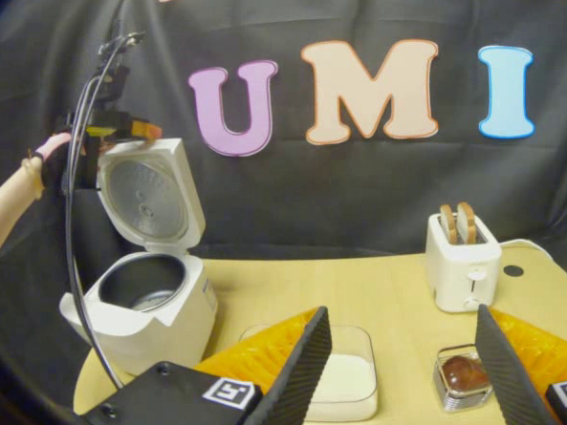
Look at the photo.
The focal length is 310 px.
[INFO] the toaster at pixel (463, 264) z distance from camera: 47 centimetres
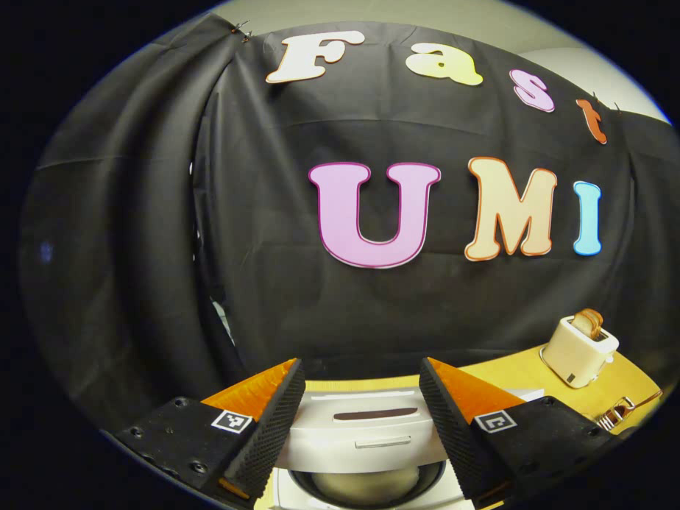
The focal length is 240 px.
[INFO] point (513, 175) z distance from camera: 45 centimetres
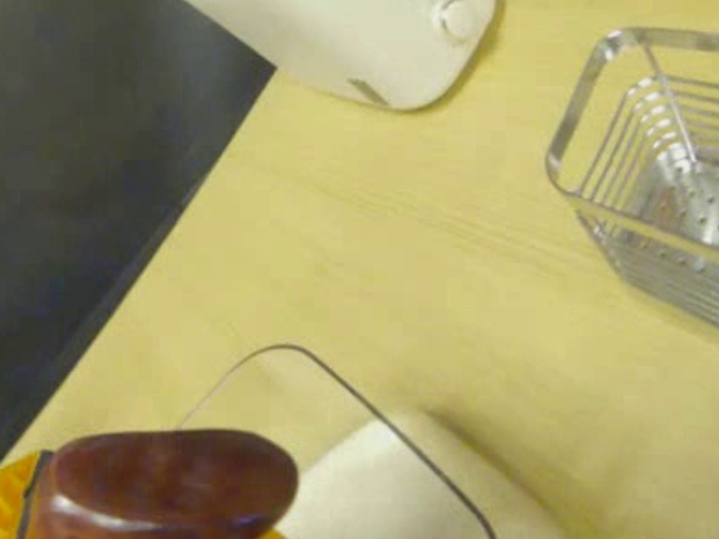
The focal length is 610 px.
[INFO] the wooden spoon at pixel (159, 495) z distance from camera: 7 centimetres
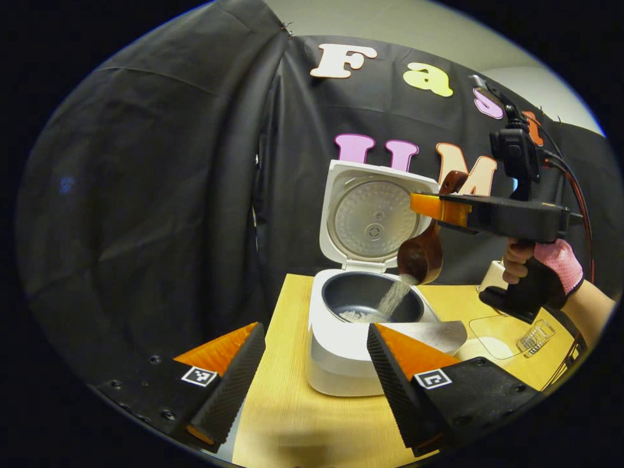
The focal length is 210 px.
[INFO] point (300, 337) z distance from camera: 39 centimetres
